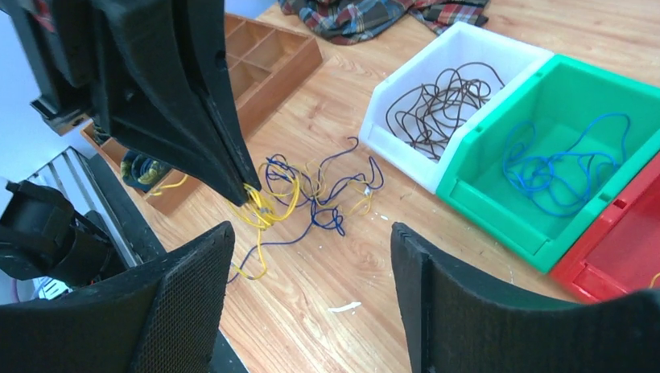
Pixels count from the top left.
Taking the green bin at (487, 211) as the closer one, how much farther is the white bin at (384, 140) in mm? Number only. 79
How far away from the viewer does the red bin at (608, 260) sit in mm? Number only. 304
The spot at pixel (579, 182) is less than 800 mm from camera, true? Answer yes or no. Yes.
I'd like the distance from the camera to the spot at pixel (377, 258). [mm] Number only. 366
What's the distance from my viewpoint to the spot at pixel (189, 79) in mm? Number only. 152
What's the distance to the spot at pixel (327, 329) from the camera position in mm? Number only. 341
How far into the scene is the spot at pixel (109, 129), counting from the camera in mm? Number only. 168
